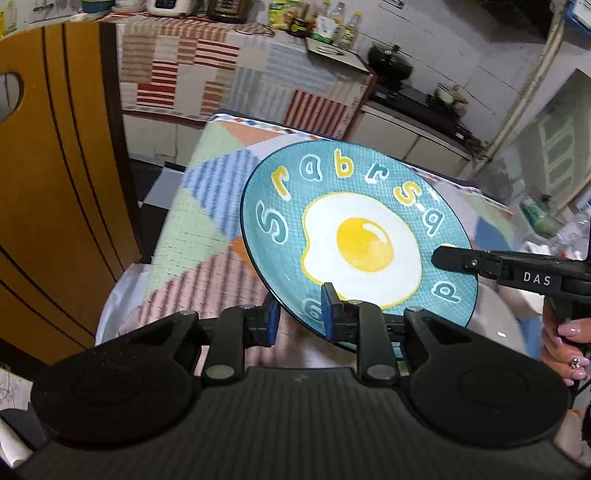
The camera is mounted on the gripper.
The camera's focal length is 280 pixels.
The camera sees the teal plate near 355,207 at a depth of twenty centimetres.
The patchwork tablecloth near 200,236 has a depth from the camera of twenty-seven centimetres.
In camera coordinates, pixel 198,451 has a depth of three centimetres.
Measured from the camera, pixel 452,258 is nineteen centimetres away.
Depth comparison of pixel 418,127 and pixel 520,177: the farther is pixel 418,127.
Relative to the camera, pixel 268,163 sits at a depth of eighteen centimetres.
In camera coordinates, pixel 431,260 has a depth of nineteen centimetres.
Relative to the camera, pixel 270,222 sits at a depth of seventeen centimetres.
